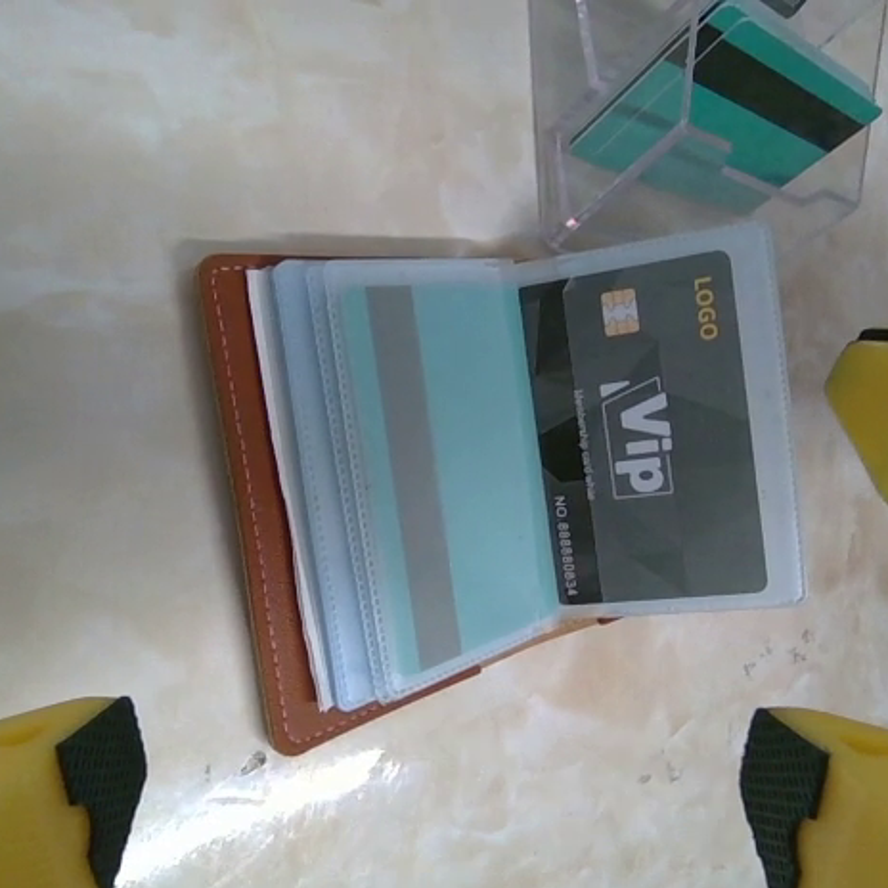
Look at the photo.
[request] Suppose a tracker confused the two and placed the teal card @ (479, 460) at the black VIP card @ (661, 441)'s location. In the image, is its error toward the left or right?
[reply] Right
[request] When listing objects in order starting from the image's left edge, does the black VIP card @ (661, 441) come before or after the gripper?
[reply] After
